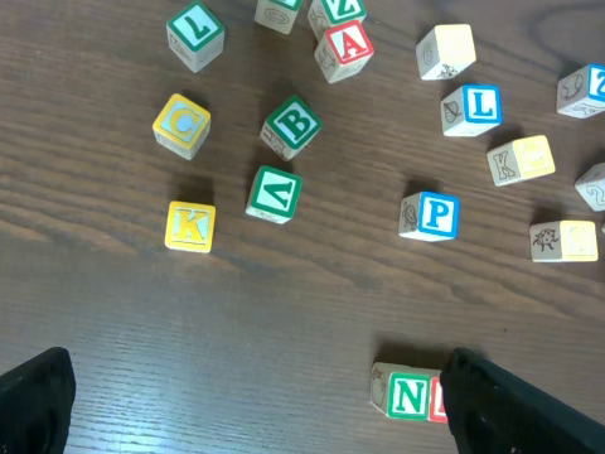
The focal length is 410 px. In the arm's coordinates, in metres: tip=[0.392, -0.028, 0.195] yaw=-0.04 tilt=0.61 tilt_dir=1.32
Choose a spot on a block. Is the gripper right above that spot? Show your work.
Block: at (589, 88)
Going straight down, the gripper lands at: (211, 313)
Offset right in the image: about 0.290 m
Offset up in the image: about 0.177 m
Image right, in the arm's axes = (cos(yaw), sin(yaw)) = (cos(-0.04), sin(-0.04)) = (0.999, -0.040)
Image up, in the arm's axes = (-sin(yaw), cos(yaw)) = (0.040, 0.999)
Move = offset right * image right + offset up * image up = 0.290 * (0.999, -0.040) + 0.177 * (0.040, 0.999) = (0.297, 0.165) m
Target = tip + move = (0.392, -0.028) + (0.297, 0.165) = (0.689, 0.137) m
Length of the move = sqrt(0.297^2 + 0.165^2) = 0.340 m
Lined up (within 0.02 m)? 0.340 >= 0.02, so no
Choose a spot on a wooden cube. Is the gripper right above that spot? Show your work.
Wooden cube: at (446, 49)
Going straight down, the gripper lands at: (211, 313)
Offset right in the image: about 0.169 m
Offset up in the image: about 0.198 m
Image right, in the arm's axes = (cos(yaw), sin(yaw)) = (cos(-0.04), sin(-0.04)) = (0.999, -0.040)
Image up, in the arm's axes = (-sin(yaw), cos(yaw)) = (0.040, 0.999)
Move = offset right * image right + offset up * image up = 0.169 * (0.999, -0.040) + 0.198 * (0.040, 0.999) = (0.177, 0.191) m
Target = tip + move = (0.392, -0.028) + (0.177, 0.191) = (0.569, 0.163) m
Length of the move = sqrt(0.177^2 + 0.191^2) = 0.260 m
Lined up (within 0.02 m)? 0.260 >= 0.02, so no
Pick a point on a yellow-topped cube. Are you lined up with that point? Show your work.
Yellow-topped cube: at (192, 216)
Going straight down, the gripper lands at: (211, 313)
Offset right in the image: about -0.016 m
Offset up in the image: about 0.064 m
Image right, in the arm's axes = (cos(yaw), sin(yaw)) = (cos(-0.04), sin(-0.04)) = (0.999, -0.040)
Image up, in the arm's axes = (-sin(yaw), cos(yaw)) = (0.040, 0.999)
Move = offset right * image right + offset up * image up = -0.016 * (0.999, -0.040) + 0.064 * (0.040, 0.999) = (-0.013, 0.065) m
Target = tip + move = (0.392, -0.028) + (-0.013, 0.065) = (0.379, 0.037) m
Length of the move = sqrt((-0.013)^2 + 0.065^2) = 0.066 m
Lined up (within 0.02 m)? 0.066 >= 0.02, so no
